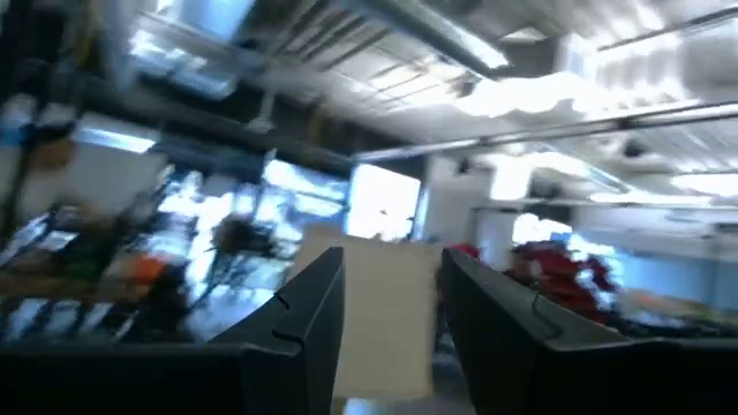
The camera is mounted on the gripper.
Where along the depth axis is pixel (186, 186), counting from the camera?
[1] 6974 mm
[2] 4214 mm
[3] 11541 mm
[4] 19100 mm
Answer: 2
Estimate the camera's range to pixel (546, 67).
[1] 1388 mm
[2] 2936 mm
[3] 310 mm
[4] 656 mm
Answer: 2
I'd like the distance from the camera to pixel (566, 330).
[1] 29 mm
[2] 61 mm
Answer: 2
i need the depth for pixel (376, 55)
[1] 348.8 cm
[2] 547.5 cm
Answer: 1
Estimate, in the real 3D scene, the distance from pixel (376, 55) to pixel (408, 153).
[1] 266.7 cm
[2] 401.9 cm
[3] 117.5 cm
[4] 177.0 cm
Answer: 4
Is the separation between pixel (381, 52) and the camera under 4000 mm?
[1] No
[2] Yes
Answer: 2
